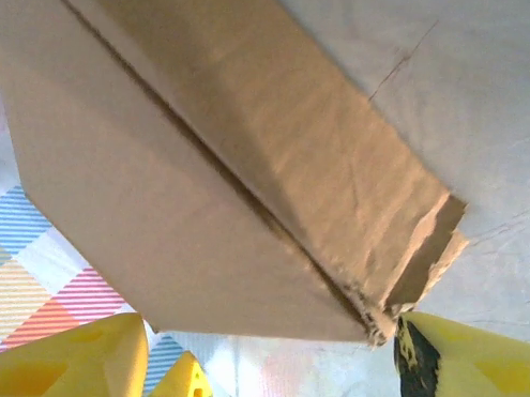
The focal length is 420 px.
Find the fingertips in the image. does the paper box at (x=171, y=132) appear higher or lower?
In the image, the paper box at (x=171, y=132) appears higher than the fingertips.

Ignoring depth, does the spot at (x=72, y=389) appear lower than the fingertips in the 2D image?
Yes.

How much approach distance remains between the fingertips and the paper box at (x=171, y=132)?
Looking down the gripper's axis, the fingertips are behind the paper box at (x=171, y=132) by 0.044 metres.

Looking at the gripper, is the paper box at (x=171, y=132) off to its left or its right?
The lateral correction needed for the paper box at (x=171, y=132) is to the left.

